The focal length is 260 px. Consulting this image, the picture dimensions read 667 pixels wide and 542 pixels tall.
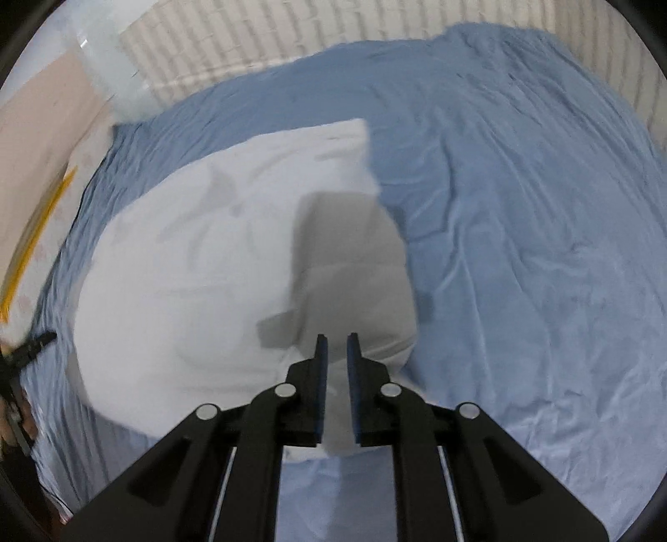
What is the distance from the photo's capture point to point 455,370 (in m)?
0.191

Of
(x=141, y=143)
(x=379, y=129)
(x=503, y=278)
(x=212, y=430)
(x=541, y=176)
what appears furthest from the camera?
(x=141, y=143)

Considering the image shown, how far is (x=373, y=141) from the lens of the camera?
1.179 feet

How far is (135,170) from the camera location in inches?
24.43

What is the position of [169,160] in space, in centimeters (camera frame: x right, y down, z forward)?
(-45.6, -31.5, 54.5)

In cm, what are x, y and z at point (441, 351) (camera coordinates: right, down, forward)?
(8.9, 6.4, 20.2)

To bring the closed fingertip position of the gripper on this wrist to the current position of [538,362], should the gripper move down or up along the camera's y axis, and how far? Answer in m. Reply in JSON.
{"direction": "down", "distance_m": 0.040}

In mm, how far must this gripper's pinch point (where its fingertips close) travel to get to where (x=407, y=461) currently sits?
82

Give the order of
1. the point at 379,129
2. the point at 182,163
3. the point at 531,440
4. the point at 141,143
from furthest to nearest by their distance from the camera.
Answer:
the point at 141,143 → the point at 182,163 → the point at 379,129 → the point at 531,440

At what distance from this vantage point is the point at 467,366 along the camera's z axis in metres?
0.190

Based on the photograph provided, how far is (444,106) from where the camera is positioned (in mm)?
379

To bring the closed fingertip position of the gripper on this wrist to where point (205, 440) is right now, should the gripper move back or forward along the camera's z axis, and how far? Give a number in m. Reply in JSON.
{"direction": "back", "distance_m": 0.073}

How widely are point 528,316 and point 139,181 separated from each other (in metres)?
0.897

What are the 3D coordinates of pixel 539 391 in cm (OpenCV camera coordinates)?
(17.7, 10.1, 15.8)

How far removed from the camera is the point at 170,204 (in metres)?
0.245

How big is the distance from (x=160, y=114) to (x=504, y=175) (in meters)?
1.358

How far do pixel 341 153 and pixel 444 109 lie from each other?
12.10 inches

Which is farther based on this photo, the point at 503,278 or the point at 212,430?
the point at 503,278

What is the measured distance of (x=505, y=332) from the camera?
0.631 feet

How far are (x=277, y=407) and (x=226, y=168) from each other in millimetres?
255

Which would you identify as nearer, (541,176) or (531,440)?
(531,440)

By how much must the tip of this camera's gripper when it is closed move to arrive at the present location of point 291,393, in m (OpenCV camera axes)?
(-0.016, 0.003, -0.050)

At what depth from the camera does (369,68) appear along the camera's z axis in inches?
21.20

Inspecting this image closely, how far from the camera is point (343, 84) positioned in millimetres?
506

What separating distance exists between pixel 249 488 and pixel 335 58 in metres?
0.951

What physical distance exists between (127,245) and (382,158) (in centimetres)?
35.8
